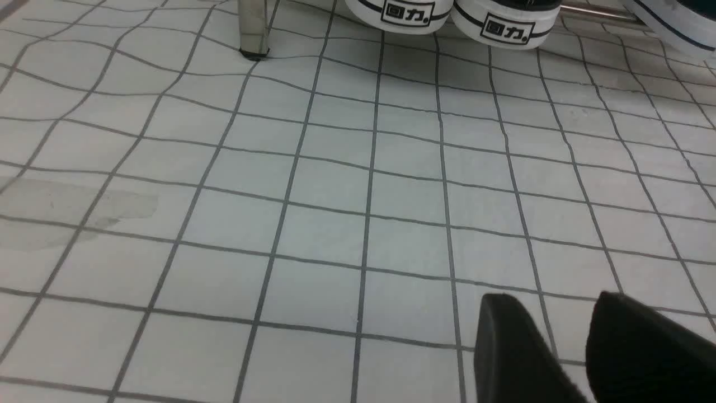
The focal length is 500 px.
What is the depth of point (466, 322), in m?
0.251
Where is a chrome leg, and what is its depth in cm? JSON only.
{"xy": [254, 28], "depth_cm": 38.0}
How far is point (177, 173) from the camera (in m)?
0.294
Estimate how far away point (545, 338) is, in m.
0.252
